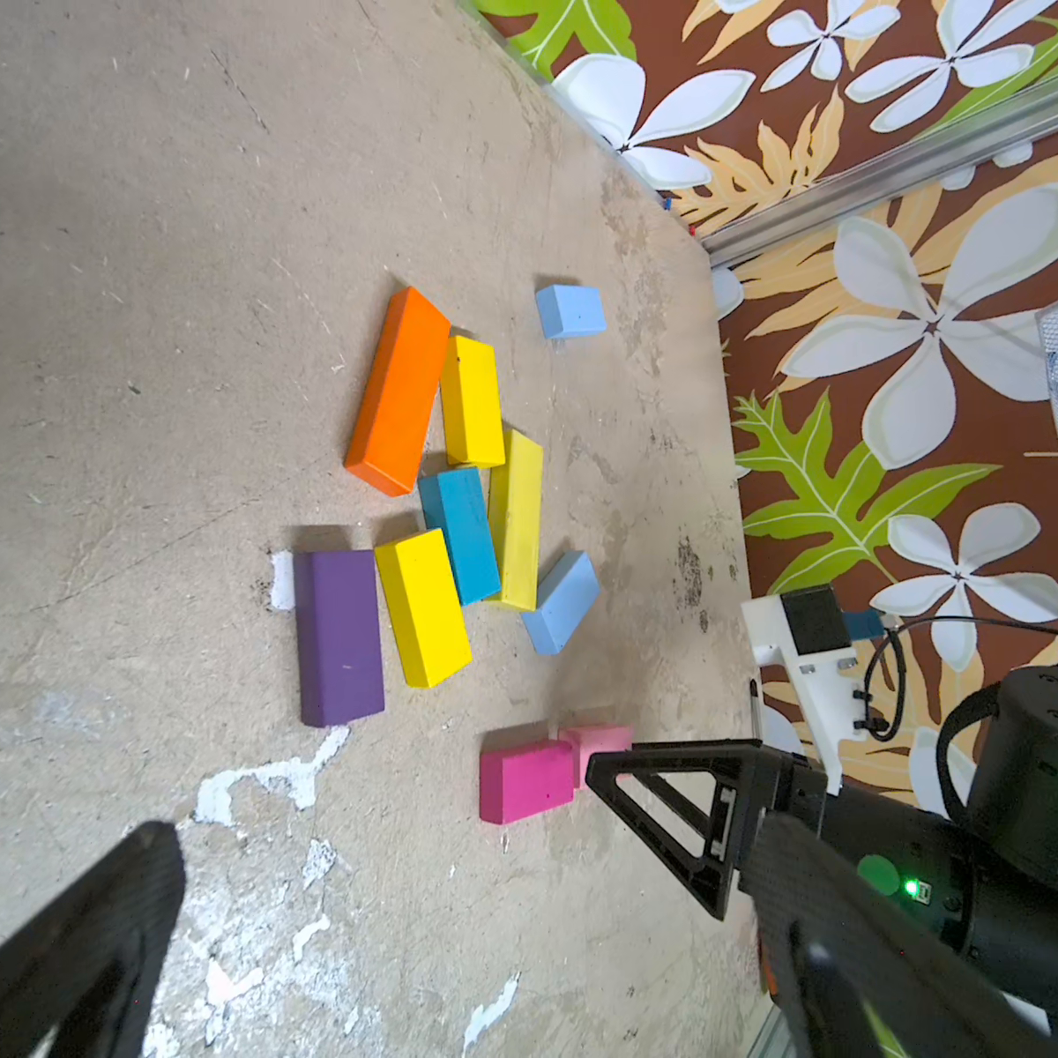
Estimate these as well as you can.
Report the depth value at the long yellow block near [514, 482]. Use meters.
0.32 m
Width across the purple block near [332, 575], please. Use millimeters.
31 mm
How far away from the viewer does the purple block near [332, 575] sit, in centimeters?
22 cm
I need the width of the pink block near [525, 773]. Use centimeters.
3 cm
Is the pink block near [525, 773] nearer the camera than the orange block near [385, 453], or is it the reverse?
the orange block
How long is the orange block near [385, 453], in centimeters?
9 cm
